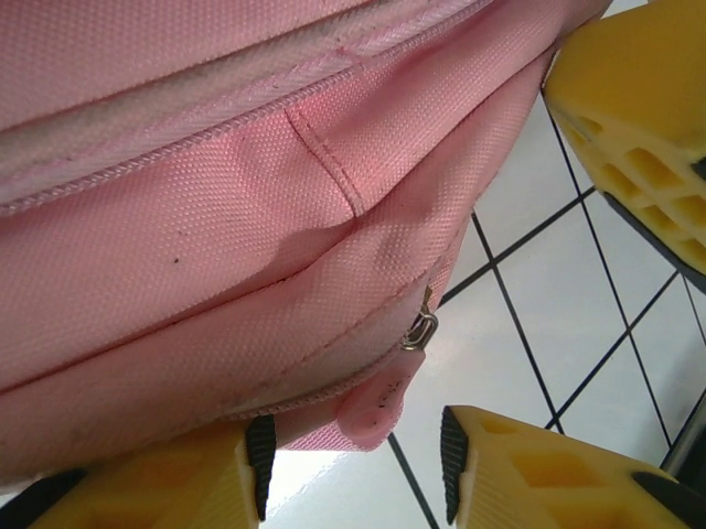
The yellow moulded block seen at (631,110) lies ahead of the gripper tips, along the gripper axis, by 14 mm.
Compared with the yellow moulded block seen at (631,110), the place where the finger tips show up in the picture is lower.
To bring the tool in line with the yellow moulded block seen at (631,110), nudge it right.
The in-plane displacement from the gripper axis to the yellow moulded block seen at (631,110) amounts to 49 mm to the right and 63 mm up.
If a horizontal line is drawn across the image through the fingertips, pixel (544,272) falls above it.
